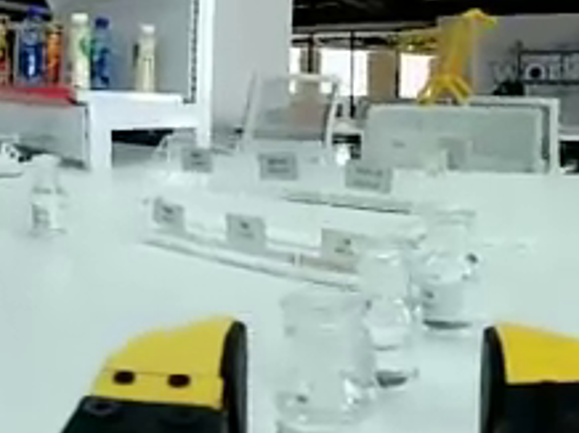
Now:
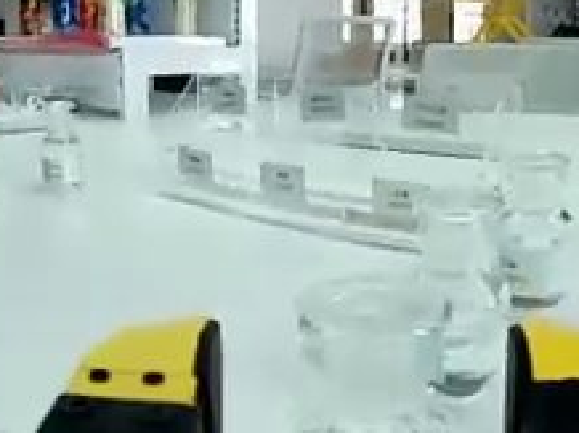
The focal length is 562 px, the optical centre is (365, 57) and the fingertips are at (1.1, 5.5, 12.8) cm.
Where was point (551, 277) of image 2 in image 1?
[462, 305]
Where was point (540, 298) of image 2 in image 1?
[452, 322]
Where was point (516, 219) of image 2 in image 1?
[433, 260]
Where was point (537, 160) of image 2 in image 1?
[450, 215]
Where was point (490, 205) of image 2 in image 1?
[410, 248]
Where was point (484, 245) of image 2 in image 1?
[403, 278]
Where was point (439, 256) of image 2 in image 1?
[370, 288]
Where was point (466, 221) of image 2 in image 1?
[386, 258]
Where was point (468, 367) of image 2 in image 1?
[395, 367]
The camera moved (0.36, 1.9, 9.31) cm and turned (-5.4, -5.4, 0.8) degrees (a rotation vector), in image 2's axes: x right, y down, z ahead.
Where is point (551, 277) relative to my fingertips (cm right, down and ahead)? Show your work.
Match in image 1: (462, 305)
Lens distortion: too large to triangulate
Estimated depth ≈ 28.7 cm
Right of the camera ≈ 10.4 cm
Down from the camera ≈ 12.4 cm
From the fingertips = (right, down, depth) − fingertips = (10.4, 12.4, 28.7) − (1.1, 5.5, 12.8) = (9.3, 6.9, 15.9) cm
If I closed now, would that point be between the fingertips? no
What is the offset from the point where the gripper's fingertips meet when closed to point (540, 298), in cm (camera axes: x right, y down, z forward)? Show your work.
Match in image 1: (452, 322)
Lens distortion: too large to triangulate
Estimated depth ≈ 28.8 cm
Right of the camera ≈ 10.0 cm
Down from the camera ≈ 13.8 cm
From the fingertips = (right, down, depth) − fingertips = (10.0, 13.8, 28.8) − (1.1, 5.5, 12.8) = (8.9, 8.3, 16.0) cm
If I closed now, would that point be between the fingertips? no
